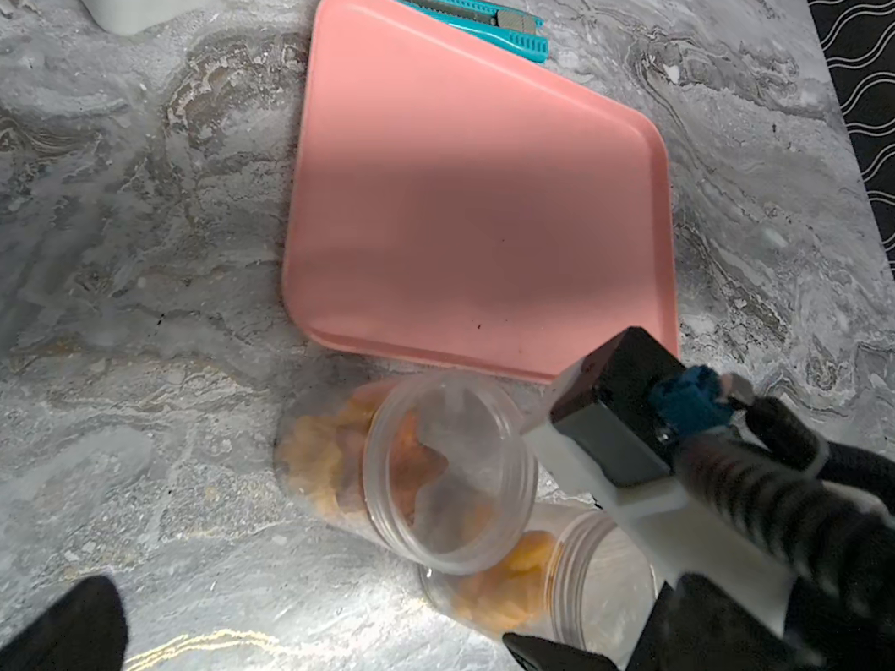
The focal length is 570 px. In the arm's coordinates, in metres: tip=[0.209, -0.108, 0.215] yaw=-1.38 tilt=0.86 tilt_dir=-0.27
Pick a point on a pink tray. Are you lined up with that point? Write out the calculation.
Pink tray: pixel (477, 183)
Where the gripper would land if lowered straight down: (200, 522)
Offset right in the picture ≈ 0.161 m
Offset up in the picture ≈ 0.196 m
Picture right, in the arm's axes = (cos(yaw), sin(yaw)) = (cos(-1.38), sin(-1.38)) = (0.190, -0.982)
Picture up, in the arm's axes = (-sin(yaw), cos(yaw)) = (0.982, 0.190)
Move = offset right × picture right + offset up × picture up = 0.161 × (0.190, -0.982) + 0.196 × (0.982, 0.190) = (0.223, -0.121) m
Target = tip + move = (0.209, -0.108) + (0.223, -0.121) = (0.432, -0.229) m
Distance to move = √(0.223² + (-0.121)²) = 0.254 m
Lined up (within 0.02 m)? 0.254 ≥ 0.02, so no
